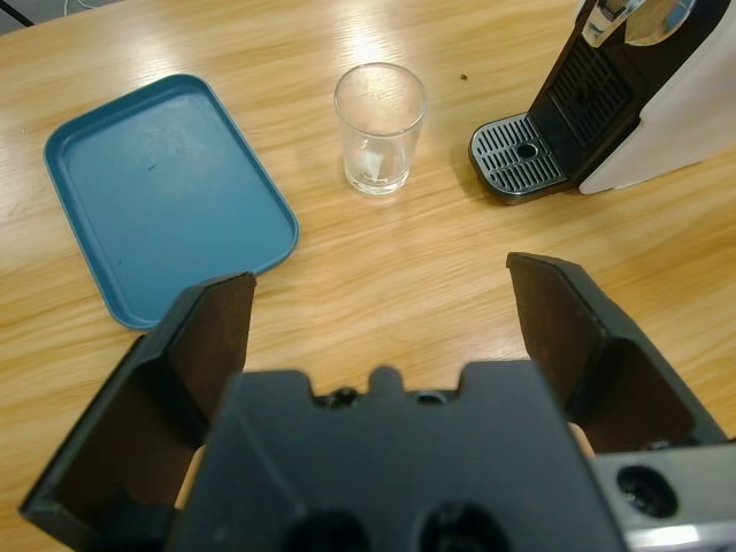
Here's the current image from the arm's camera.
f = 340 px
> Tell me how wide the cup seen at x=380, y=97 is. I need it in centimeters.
6.2 cm
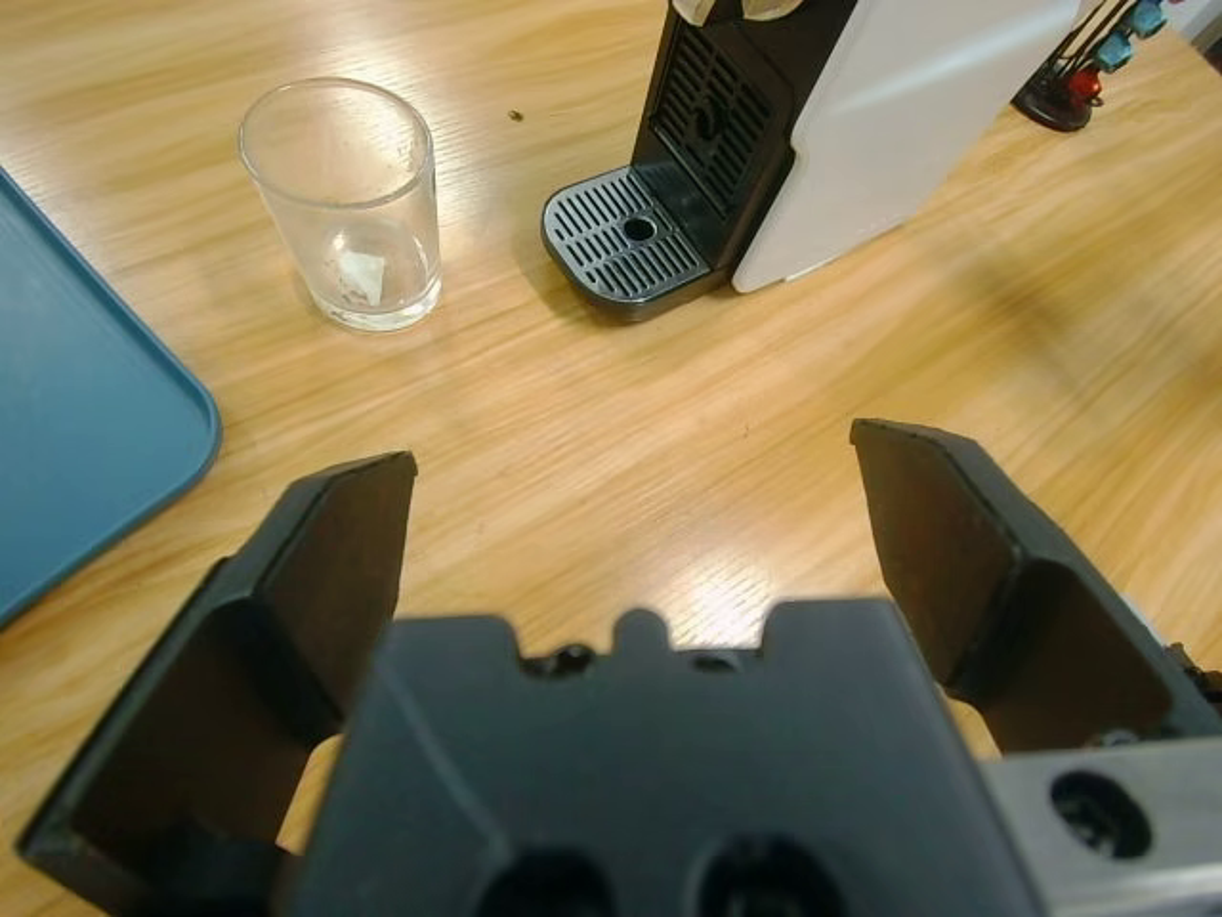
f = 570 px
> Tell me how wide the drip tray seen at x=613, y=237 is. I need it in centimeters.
8.7 cm
